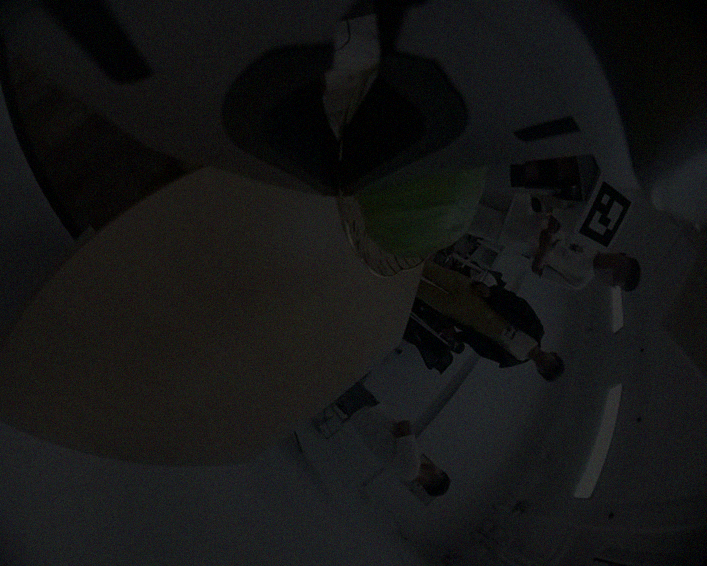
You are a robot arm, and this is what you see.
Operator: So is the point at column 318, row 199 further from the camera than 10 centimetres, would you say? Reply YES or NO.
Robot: YES.
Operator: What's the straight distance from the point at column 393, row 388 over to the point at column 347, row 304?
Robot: Roughly 287.1 centimetres.
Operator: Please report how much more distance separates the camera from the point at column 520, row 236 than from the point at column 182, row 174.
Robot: Approximately 80.4 centimetres.
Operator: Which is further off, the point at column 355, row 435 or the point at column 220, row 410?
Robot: I think the point at column 355, row 435.
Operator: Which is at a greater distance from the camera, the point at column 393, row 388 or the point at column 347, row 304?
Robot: The point at column 393, row 388 lies farther out.
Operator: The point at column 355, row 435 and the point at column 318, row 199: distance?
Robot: Roughly 302.0 centimetres.
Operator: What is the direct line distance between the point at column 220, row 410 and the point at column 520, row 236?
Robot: Just about 149.8 centimetres.
